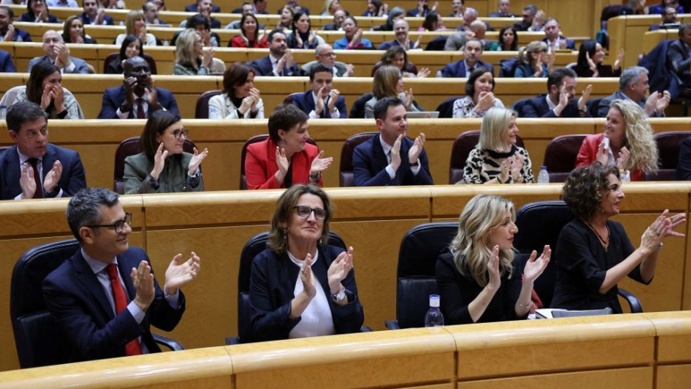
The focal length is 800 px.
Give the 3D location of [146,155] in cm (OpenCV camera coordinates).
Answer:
(-102, -20, 408)

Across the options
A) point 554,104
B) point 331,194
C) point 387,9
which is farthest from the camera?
point 387,9

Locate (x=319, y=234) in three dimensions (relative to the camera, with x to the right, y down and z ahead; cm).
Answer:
(-9, 14, 288)

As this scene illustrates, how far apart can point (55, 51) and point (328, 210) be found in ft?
14.9

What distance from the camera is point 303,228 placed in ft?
9.39

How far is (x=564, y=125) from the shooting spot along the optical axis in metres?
5.29

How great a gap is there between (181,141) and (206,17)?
4.86 meters

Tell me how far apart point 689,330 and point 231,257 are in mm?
1900

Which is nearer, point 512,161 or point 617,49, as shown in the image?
point 512,161

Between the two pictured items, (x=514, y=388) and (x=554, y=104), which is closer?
(x=514, y=388)

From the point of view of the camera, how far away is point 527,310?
2.92 metres

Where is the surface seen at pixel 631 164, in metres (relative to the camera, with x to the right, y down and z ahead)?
(1.64, -0.18, 4.59)

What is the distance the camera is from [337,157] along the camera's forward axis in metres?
5.14

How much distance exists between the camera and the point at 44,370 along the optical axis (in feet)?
6.20

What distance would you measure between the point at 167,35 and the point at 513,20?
17.1 ft

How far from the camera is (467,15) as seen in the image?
34.7 ft

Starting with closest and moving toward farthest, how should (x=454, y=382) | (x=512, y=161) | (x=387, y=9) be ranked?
(x=454, y=382) → (x=512, y=161) → (x=387, y=9)

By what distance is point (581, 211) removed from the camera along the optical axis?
3268mm

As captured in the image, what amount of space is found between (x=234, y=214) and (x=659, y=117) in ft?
12.7

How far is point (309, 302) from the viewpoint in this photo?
2672 millimetres

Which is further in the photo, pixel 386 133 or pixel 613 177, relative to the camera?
pixel 386 133

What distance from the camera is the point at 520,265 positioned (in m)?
3.29

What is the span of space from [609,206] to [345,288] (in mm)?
1169
